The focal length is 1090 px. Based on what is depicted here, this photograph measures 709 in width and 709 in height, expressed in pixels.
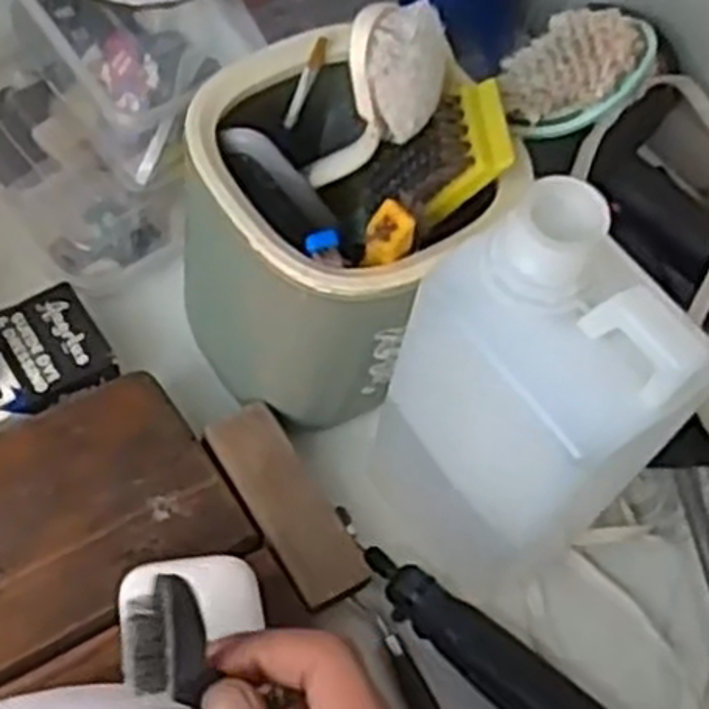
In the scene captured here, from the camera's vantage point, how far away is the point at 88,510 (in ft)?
1.50

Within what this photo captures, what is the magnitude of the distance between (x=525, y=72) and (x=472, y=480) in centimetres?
15.6

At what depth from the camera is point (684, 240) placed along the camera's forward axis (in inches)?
23.25

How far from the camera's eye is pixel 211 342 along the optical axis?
0.53 m

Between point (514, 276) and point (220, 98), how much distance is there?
0.15 m

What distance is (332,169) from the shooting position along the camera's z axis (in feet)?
1.54

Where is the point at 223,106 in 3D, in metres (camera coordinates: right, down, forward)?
(-0.054, -0.100, 0.442)

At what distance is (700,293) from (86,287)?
12.14 inches

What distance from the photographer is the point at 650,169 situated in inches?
24.10

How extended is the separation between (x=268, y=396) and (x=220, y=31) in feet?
0.61

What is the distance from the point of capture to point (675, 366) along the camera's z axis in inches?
13.65

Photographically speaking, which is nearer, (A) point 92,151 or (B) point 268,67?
(B) point 268,67

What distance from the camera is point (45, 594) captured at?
440mm

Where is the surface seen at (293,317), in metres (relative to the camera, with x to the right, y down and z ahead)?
(-0.027, -0.016, 0.476)

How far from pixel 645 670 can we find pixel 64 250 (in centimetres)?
34.5

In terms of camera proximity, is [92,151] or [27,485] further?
[92,151]

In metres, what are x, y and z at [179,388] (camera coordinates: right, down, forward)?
(-0.089, 0.017, 0.545)

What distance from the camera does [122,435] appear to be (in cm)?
47.5

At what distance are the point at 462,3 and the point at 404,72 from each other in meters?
0.28

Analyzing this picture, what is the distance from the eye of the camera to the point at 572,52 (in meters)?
0.42
